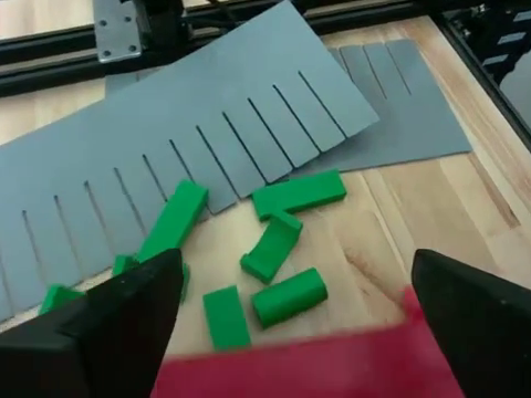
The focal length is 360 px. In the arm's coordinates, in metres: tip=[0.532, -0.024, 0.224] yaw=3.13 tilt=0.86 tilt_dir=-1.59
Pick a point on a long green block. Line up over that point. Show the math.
Long green block: pixel (293, 195)
Going straight down, the gripper lands at: (277, 354)
Gap right in the picture ≈ 0.017 m
Gap up in the picture ≈ 0.143 m
Picture right, in the arm's axes = (cos(yaw), sin(yaw)) = (cos(3.13), sin(3.13)) = (-1.000, 0.012)
Picture up, in the arm's axes = (-sin(yaw), cos(yaw)) = (-0.012, -1.000)
Move = gap right × picture right + gap up × picture up = 0.017 × (-1.000, 0.012) + 0.143 × (-0.012, -1.000) = (-0.019, -0.143) m
Goal = tip + move = (0.532, -0.024) + (-0.019, -0.143) = (0.513, -0.167) m
Distance to move = √((-0.019)² + (-0.143)²) = 0.144 m
Lined up already (within 0.02 m)? 0.144 ≥ 0.02, so no
